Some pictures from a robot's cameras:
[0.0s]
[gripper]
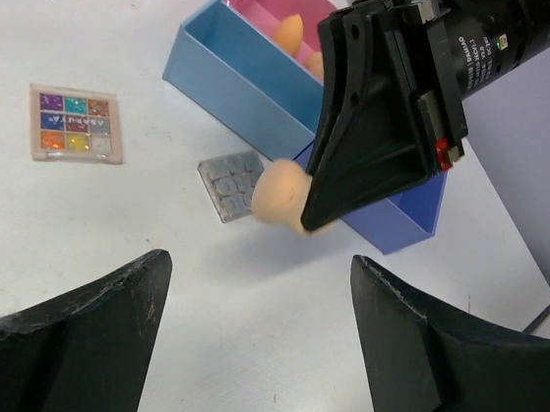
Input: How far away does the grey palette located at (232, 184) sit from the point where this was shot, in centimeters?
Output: 39.3 centimeters
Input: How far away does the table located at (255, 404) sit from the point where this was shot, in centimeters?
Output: 32.5 centimeters
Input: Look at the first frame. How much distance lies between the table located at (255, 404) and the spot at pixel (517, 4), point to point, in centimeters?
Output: 33.7 centimeters
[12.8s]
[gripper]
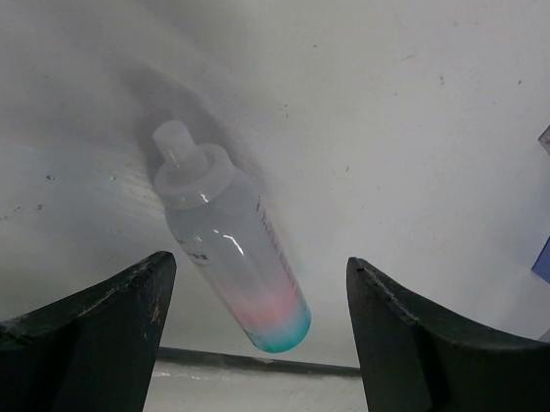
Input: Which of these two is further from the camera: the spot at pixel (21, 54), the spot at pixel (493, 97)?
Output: the spot at pixel (493, 97)
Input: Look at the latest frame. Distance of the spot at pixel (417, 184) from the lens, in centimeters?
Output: 27.9 centimeters
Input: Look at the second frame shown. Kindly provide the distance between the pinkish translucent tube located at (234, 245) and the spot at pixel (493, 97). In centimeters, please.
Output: 21.1 centimeters
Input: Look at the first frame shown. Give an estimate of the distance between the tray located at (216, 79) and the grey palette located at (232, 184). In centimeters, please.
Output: 10.5 centimeters
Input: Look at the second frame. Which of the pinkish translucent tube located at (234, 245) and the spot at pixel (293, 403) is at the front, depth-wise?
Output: the pinkish translucent tube located at (234, 245)
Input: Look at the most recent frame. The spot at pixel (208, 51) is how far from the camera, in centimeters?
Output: 16.4 centimeters
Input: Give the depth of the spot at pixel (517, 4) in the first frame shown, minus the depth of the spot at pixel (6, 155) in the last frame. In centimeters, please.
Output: 6.1 centimeters
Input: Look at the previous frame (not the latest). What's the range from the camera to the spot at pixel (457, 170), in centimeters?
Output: 64.0 centimeters
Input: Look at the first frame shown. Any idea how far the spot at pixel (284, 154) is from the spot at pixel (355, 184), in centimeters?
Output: 20.9 centimeters
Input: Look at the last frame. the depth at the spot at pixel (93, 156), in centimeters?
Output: 16.6 centimeters
